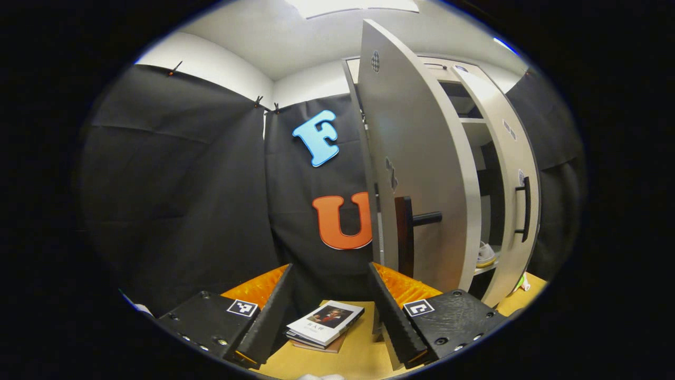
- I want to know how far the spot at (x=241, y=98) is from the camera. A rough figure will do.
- approx. 69 cm
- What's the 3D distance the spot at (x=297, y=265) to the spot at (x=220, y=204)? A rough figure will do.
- approx. 54 cm
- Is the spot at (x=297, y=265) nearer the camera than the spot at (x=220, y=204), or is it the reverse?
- the spot at (x=220, y=204)
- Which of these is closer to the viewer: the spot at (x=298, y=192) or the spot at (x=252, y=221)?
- the spot at (x=252, y=221)
